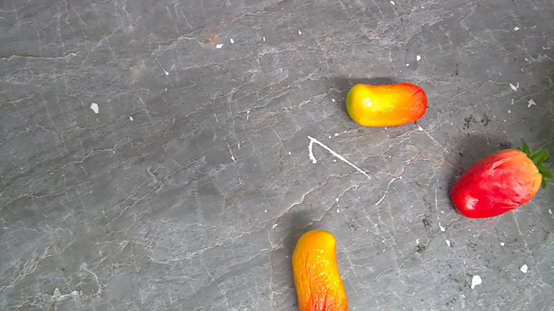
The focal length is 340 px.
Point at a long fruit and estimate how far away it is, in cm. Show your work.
Pixel: (323, 301)
Edge pixels: (298, 307), (347, 300)
Size in pixels = sqrt((347 - 298)^2 + (307 - 300)^2) = 49 px
Actual size ≈ 3.7 cm
Depth = focal length * actual size / size in pixels = 340 * 3.7 / 49 = 25.7 cm
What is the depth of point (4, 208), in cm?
27.9
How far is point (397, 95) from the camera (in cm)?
31.0
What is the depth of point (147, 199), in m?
0.29
